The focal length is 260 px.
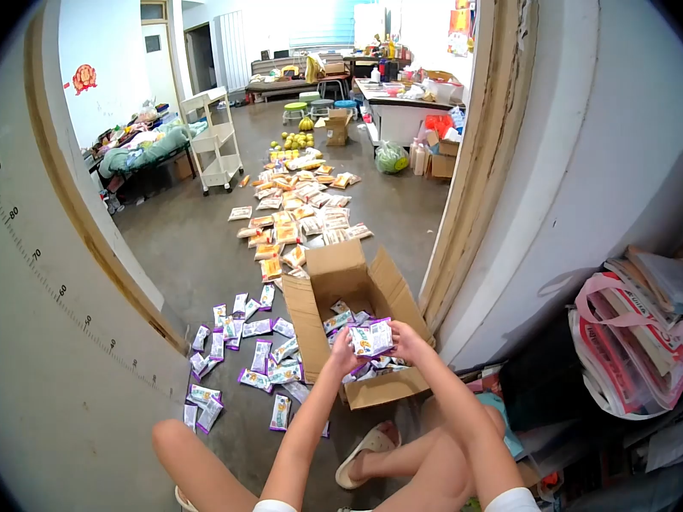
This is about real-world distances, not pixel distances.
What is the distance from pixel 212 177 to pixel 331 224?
36.67 inches

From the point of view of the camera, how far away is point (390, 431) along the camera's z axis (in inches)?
24.17

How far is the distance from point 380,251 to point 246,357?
0.579 metres

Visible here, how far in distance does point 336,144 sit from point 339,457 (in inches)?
81.49

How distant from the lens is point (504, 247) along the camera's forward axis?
0.321m

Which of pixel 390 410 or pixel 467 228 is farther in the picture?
pixel 390 410

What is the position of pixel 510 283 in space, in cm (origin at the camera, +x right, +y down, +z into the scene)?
(23.5, 3.5, 31.1)

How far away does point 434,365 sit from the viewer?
411 mm

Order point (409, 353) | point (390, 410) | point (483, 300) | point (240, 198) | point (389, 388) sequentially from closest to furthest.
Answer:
point (483, 300)
point (409, 353)
point (389, 388)
point (390, 410)
point (240, 198)

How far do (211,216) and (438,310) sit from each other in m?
1.392

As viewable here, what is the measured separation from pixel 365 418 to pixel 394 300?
1.318 ft

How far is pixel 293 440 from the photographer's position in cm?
31.7

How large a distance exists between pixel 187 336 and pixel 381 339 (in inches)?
29.89

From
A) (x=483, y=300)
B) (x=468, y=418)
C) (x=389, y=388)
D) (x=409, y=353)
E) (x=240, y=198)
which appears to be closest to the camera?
(x=468, y=418)

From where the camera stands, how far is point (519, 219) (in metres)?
0.281

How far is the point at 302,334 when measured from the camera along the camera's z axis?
2.024 ft

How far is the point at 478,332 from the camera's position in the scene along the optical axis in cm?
41.3

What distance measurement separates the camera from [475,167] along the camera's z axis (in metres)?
0.333

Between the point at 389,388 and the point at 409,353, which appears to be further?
the point at 389,388

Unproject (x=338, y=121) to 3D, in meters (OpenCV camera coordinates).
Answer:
(-0.026, -1.114, 1.977)

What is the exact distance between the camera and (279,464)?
278 mm

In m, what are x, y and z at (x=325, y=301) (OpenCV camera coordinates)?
(-0.058, 0.162, 0.924)
